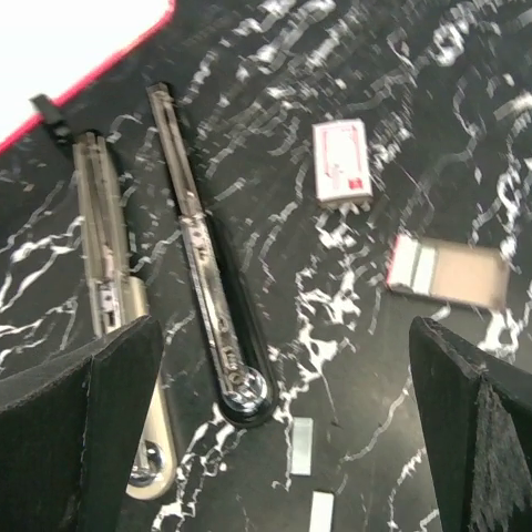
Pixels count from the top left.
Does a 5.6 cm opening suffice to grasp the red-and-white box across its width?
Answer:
Yep
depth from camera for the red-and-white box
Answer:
36.8 cm
